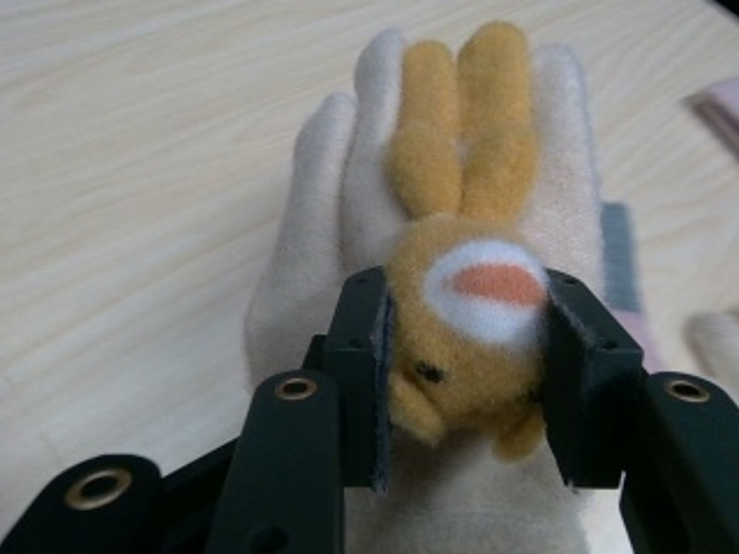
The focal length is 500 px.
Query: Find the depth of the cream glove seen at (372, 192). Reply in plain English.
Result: That's 10.8 cm.
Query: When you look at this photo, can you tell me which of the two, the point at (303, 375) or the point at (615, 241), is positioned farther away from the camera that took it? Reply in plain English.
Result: Probably the point at (615, 241).
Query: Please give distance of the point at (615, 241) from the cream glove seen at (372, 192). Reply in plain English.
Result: Around 17.2 cm.
